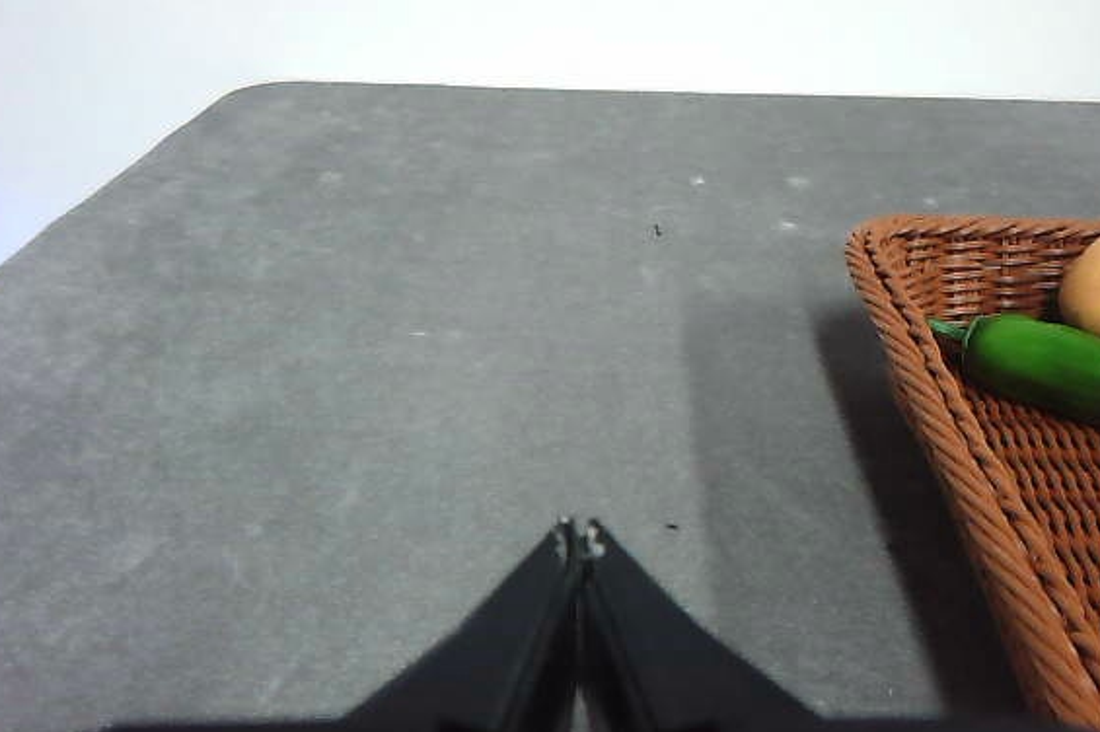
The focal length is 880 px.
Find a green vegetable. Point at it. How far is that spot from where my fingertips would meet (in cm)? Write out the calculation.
Where the fingertips would meet: at (586, 583), depth ≈ 12.3 cm
Green vegetable: at (1060, 368), depth ≈ 31.1 cm
Ahead = object depth - fingertip depth = 31.1 - 12.3 = 18.8 cm
Right of the fingertips ≈ 16.7 cm
Down from the fingertips ≈ -3.0 cm
Distance = √(ahead² + right² + down²) = √(18.8² + 16.7² + (-3.0)²) = 25.3 cm
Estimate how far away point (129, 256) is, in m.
0.471
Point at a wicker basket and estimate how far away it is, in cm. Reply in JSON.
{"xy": [1073, 514], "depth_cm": 28.5}
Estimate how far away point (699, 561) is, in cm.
29.1
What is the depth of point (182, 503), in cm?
30.9
